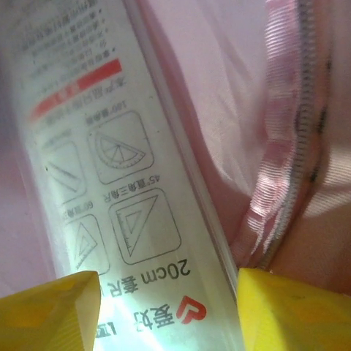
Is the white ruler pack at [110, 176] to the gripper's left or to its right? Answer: left
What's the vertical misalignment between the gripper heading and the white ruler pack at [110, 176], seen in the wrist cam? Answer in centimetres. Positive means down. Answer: -2.4
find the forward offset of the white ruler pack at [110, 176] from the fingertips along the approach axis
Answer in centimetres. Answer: 3.1
